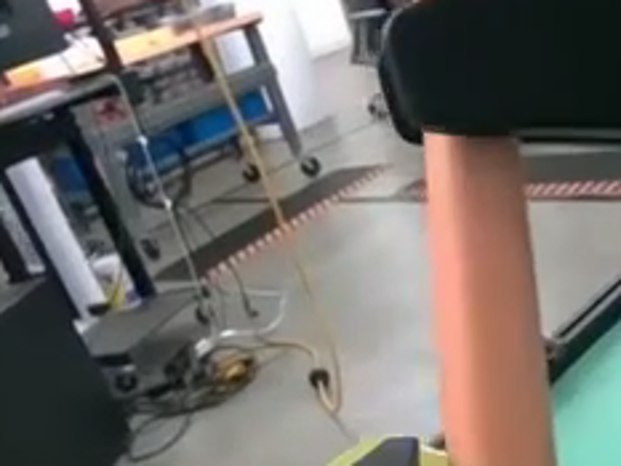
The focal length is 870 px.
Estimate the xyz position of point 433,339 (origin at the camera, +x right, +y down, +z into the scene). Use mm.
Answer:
(400, 346, 2777)

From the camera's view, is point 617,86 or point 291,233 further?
point 291,233

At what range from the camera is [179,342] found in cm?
351.7

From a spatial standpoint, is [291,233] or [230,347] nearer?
[230,347]

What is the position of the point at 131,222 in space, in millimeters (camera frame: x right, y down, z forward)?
(-762, -34, 4109)

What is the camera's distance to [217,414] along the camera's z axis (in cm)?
283.4

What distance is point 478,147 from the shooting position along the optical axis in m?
0.09

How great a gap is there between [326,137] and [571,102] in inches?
230.90

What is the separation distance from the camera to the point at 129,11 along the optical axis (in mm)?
5416

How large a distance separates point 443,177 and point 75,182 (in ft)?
14.45

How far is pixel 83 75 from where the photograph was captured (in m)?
3.54

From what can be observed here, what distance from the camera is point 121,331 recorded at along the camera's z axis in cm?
353.6

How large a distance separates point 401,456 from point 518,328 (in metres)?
0.02

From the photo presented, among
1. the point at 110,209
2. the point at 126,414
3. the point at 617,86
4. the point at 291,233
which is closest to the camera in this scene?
the point at 617,86

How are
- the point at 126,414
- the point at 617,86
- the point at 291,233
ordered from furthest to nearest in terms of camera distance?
the point at 291,233 > the point at 126,414 > the point at 617,86

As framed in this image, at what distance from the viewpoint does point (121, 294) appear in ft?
12.79

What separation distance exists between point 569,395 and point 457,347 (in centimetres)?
44.2

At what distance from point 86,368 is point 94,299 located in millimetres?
1192

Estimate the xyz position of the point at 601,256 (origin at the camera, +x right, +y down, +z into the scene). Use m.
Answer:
(1.014, 0.078, 2.911)

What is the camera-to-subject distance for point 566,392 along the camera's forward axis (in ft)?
1.66

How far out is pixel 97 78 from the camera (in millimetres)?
3425

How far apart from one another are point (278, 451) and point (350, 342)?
0.62m

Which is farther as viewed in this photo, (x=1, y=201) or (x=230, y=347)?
(x=1, y=201)
